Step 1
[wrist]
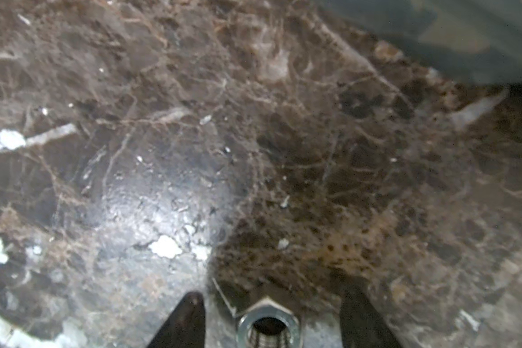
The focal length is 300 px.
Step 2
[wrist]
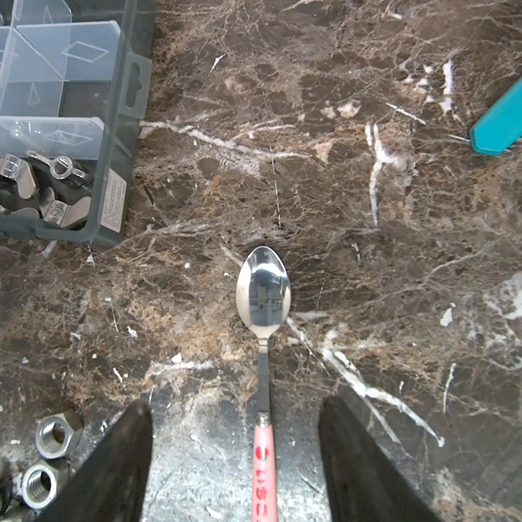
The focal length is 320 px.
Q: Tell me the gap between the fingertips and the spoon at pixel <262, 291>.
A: 0.106 metres
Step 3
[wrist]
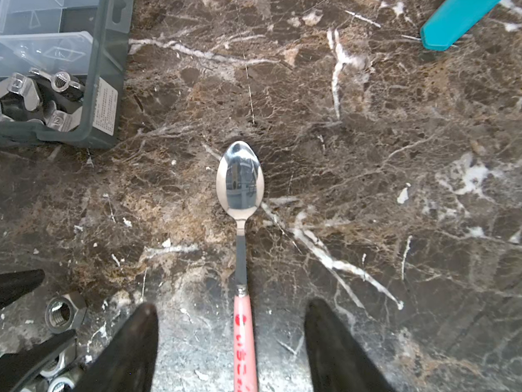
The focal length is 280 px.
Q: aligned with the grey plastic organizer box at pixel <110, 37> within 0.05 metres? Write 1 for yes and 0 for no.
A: 0
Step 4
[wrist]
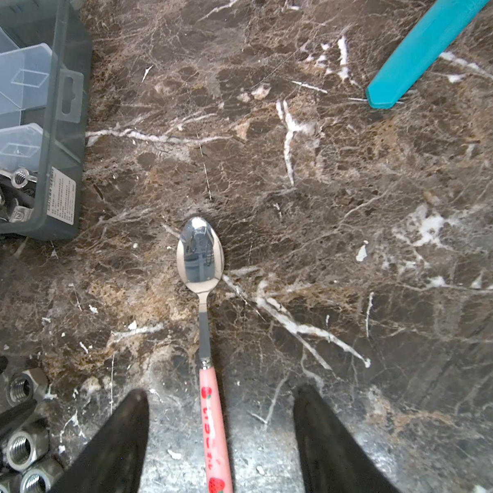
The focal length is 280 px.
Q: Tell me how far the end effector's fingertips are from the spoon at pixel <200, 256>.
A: 0.108 metres
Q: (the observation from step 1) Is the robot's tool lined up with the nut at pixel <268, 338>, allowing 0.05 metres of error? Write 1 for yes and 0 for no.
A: 1
